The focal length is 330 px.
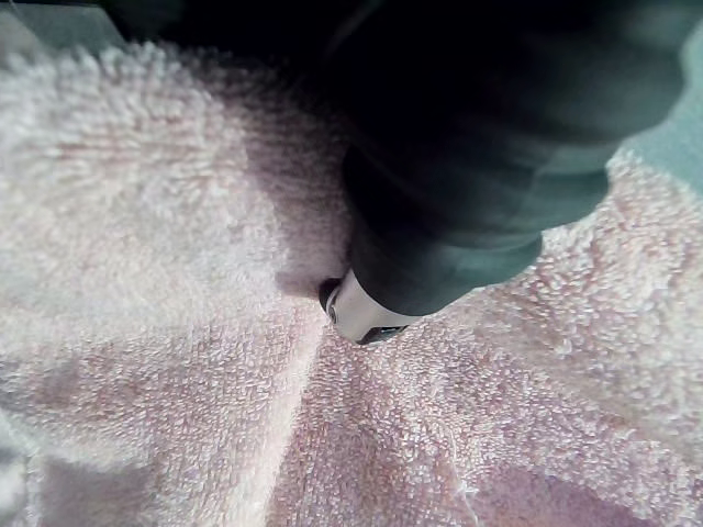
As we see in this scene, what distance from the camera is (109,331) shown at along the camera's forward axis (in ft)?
0.367

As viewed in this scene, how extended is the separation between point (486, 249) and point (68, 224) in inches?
4.24

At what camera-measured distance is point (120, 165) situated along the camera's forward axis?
84 millimetres

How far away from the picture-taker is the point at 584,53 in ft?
0.129

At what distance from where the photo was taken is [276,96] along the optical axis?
3.05 inches

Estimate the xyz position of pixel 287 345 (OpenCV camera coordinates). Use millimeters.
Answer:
(-27, 26, 121)

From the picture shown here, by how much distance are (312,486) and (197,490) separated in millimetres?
40

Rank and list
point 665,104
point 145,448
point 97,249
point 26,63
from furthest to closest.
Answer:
point 145,448
point 97,249
point 26,63
point 665,104

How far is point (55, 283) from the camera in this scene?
0.097 meters

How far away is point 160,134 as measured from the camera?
0.082 meters

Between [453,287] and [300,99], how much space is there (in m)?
0.056

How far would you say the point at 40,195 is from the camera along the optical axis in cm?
8.4

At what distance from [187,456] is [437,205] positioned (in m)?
0.120

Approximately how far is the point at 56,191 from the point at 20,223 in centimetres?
1.4

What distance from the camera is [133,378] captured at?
11.5 cm

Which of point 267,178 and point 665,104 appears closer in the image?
point 665,104

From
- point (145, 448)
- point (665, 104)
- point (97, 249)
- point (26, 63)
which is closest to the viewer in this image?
point (665, 104)

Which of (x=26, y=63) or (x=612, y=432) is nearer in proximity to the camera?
(x=26, y=63)

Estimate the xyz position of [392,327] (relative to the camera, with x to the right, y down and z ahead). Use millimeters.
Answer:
(9, 14, 91)

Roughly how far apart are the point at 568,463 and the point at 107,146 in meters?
0.177

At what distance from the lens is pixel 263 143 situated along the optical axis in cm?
8.4

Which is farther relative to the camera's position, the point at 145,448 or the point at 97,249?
the point at 145,448

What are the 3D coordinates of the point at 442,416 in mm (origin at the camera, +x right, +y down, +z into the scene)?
(31, 53, 124)
